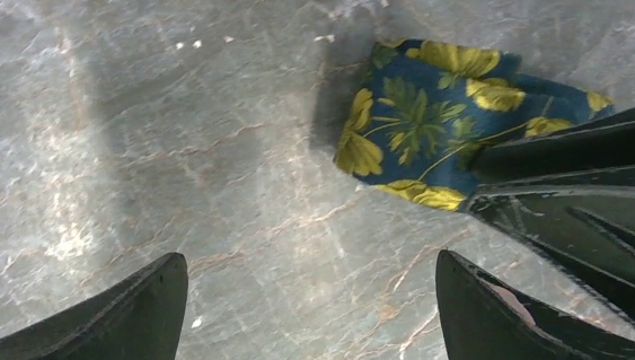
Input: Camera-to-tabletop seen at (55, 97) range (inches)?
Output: Close to 7.8 in.
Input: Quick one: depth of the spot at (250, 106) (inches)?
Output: Its depth is about 8.8 in.
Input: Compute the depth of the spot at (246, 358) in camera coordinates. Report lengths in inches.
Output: 9.9 in or so.
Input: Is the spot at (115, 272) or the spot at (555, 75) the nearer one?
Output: The spot at (115, 272) sits closer.
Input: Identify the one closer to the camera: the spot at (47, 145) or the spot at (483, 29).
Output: The spot at (47, 145) is nearer the lens.
